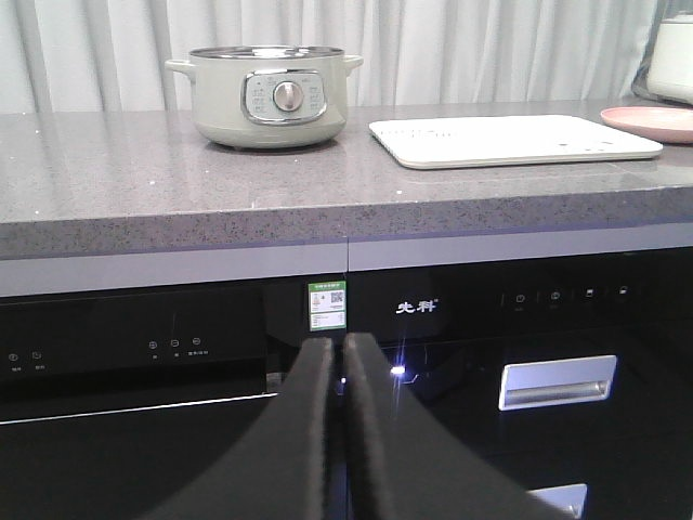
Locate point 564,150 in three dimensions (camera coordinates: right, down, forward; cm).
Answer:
(33.3, -12.6, 77.8)

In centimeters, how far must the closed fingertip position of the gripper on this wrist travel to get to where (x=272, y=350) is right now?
55.0

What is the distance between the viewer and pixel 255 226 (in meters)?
0.579

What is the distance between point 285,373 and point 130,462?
21.1 centimetres

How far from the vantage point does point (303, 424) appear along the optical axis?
0.080 meters

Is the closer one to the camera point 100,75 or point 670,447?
point 670,447

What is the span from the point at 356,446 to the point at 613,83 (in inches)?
54.48

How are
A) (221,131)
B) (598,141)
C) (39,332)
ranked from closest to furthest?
(39,332) → (221,131) → (598,141)

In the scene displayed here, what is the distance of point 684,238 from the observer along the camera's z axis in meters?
0.680

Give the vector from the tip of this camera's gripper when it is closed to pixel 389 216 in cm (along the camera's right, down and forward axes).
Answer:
(6.1, -5.3, 47.6)

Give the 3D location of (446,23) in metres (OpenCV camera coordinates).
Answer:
(0.239, -0.457, 1.145)

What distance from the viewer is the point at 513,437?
0.770 meters

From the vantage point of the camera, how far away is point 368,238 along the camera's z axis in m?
0.609

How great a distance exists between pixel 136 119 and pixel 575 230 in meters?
0.809

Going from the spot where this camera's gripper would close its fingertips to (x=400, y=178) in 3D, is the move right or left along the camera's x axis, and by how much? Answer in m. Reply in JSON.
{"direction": "right", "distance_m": 0.082}

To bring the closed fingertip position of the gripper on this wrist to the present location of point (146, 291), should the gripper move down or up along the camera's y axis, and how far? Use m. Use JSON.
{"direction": "down", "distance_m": 0.032}

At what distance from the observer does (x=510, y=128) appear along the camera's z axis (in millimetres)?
913

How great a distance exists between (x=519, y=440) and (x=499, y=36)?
842 millimetres

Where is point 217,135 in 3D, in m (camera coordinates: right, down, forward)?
(-0.173, -0.148, 0.782)

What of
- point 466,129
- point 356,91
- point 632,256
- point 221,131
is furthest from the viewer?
point 356,91

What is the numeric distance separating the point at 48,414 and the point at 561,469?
712 millimetres

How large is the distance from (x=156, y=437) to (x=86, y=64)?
788 millimetres

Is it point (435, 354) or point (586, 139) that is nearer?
point (435, 354)

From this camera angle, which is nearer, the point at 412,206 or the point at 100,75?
the point at 412,206

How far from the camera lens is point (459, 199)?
1.973 feet

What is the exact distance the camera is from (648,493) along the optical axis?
0.863m

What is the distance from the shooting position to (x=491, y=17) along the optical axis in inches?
44.95
